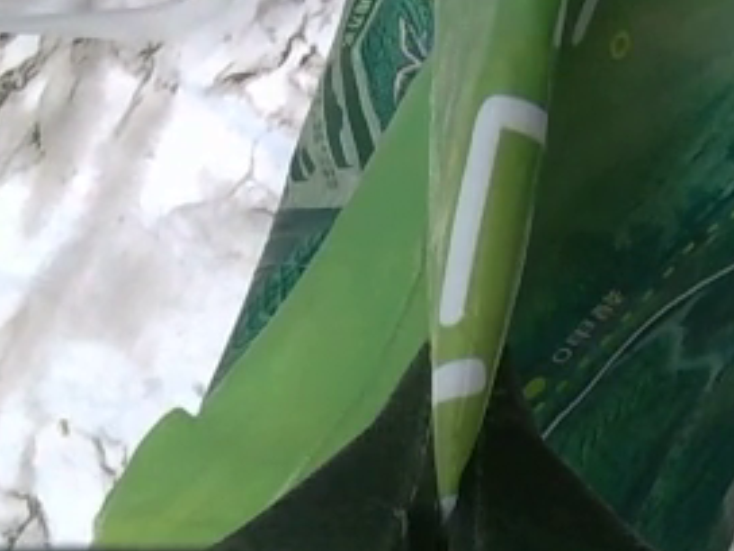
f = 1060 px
Input: Camera distance of pixel (589, 214)?
Options: 0.090 metres | 0.143 metres | 0.036 metres | 0.057 metres
Output: 0.143 metres
Input: Please tell me the depth of pixel (106, 330) as seen from the camera.
Options: 0.194 metres | 0.121 metres | 0.310 metres | 0.075 metres
Output: 0.310 metres
Input: Can you tell how far pixel (497, 222) is from the camera?
Options: 0.096 metres | 0.148 metres
Output: 0.096 metres
Input: How far is pixel (630, 436) located from pixel (443, 474)?
Options: 0.043 metres | 0.086 metres
Output: 0.086 metres
Input: Of pixel (319, 360) and pixel (443, 474), which one is farther from the camera?
Options: pixel (443, 474) | pixel (319, 360)
Output: pixel (319, 360)
Input: Could you check if pixel (651, 492) is closer to the camera than 0.3 metres?
Options: Yes | No
Output: Yes
Input: From the camera, how far is pixel (630, 436)?
Options: 0.063 metres | 0.105 metres | 0.037 metres | 0.176 metres
Output: 0.176 metres
Input: Say how far pixel (497, 222) is from pixel (651, 492).
Options: 0.461 metres | 0.228 metres | 0.056 metres | 0.113 metres
Output: 0.113 metres
